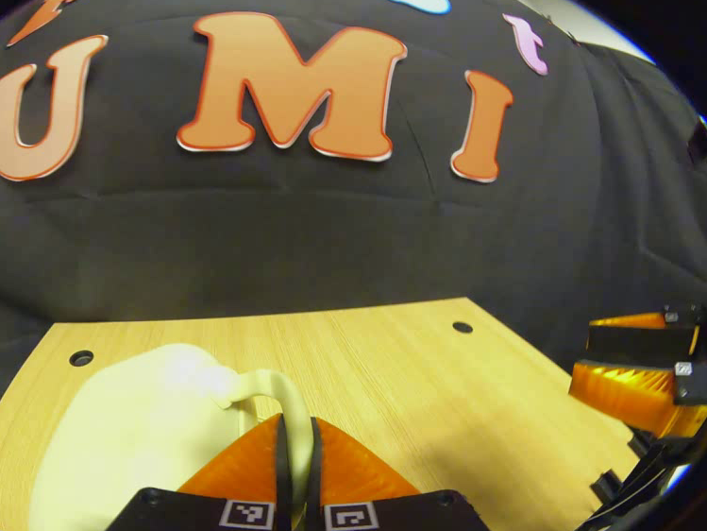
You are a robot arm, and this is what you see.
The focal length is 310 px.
Please tell me the depth of the point at x=421, y=466 as seen from the camera. I need it in m. Roughly is fine.
0.35 meters
0.2 meters: is the point at x=69, y=155 farther than that from the camera? Yes or no?
yes
depth of the point at x=249, y=199
I need it in m. Roughly is fine.
0.51 meters
